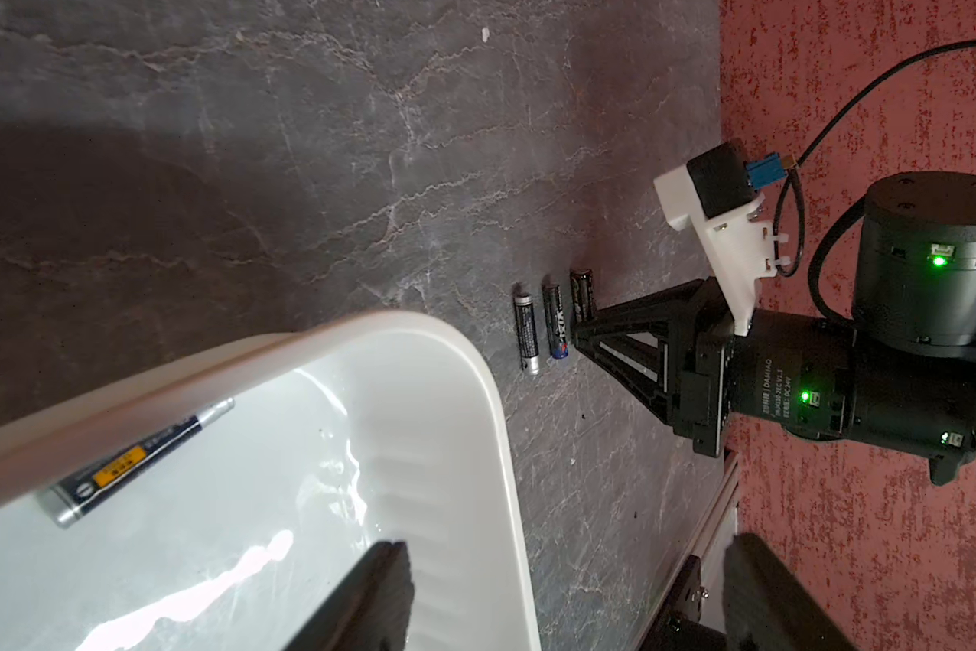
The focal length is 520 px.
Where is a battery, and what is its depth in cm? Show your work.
Location: (558, 351)
Edge pixels: (552, 284), (559, 358)
Size in pixels = √((559 - 552)² + (358 - 284)²) = 74 px
Real size ≈ 4.3 cm
Distance = focal length · real size / size in pixels = 520 · 4.3 / 74 = 30.2 cm
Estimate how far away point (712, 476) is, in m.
0.635
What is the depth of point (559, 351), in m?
0.313
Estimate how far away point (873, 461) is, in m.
0.655
